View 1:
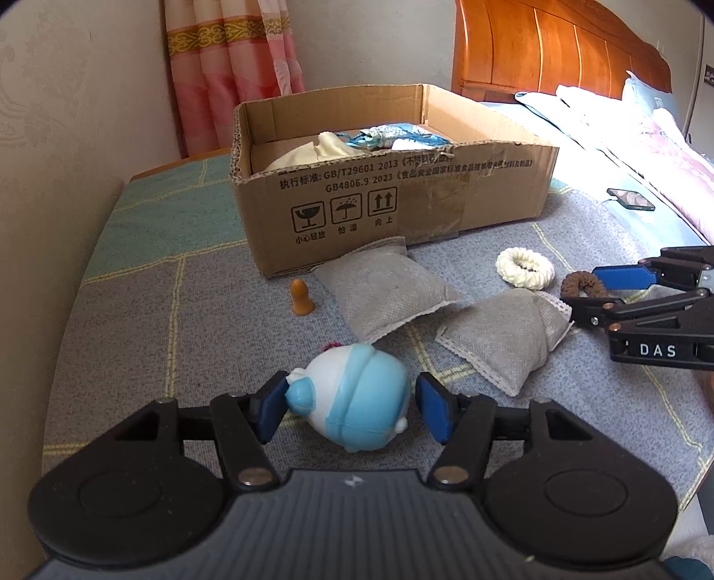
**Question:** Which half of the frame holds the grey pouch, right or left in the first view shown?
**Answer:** right

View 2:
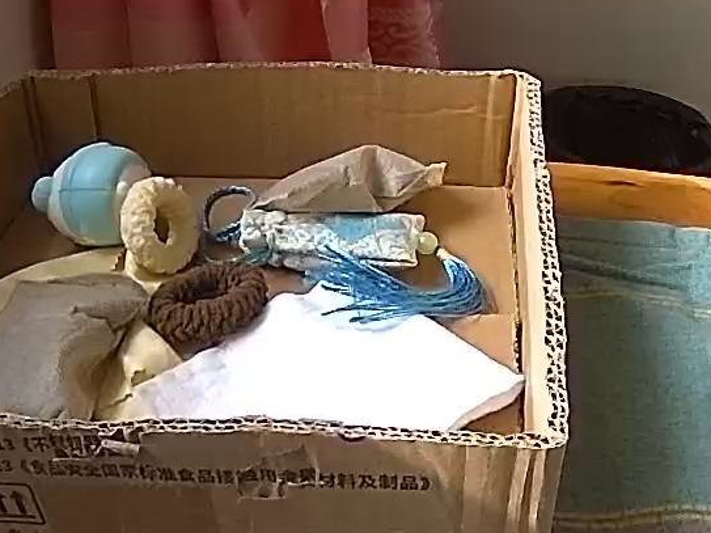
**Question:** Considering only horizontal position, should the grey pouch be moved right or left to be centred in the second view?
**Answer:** right

